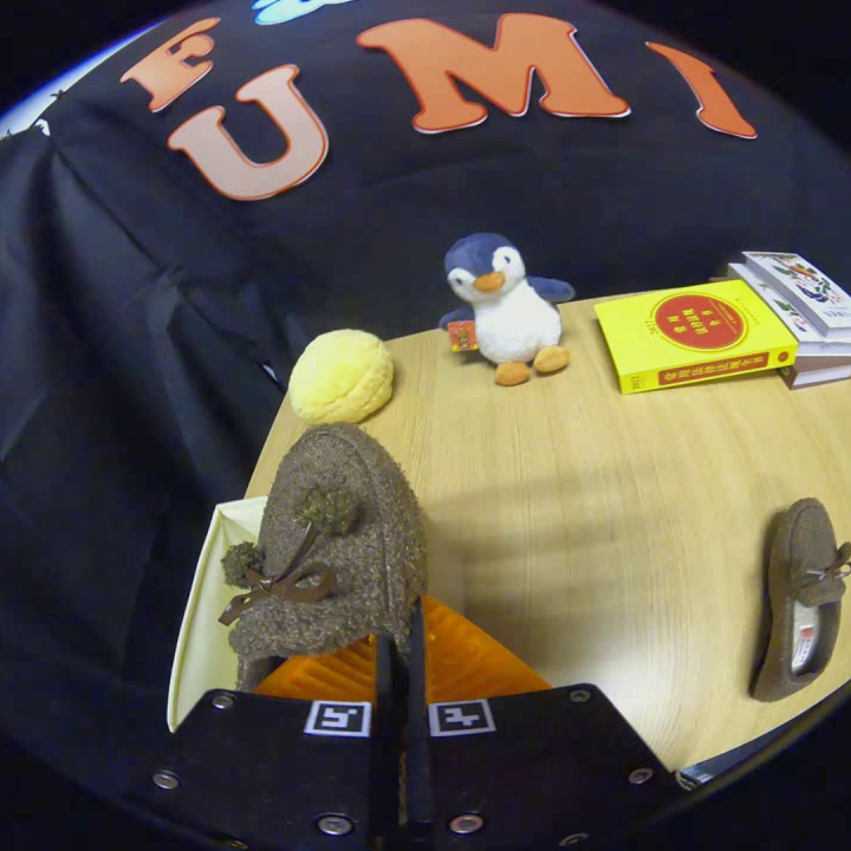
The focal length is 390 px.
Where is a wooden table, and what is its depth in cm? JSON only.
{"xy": [616, 508], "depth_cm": 34.9}
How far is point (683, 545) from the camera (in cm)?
29.1
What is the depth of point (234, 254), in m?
0.72
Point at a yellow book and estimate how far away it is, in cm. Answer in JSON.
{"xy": [693, 337], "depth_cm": 37.4}
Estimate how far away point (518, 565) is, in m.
0.36
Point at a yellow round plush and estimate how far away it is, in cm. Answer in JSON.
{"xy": [342, 376], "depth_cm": 51.6}
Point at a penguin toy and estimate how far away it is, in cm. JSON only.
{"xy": [507, 310], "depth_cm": 45.7}
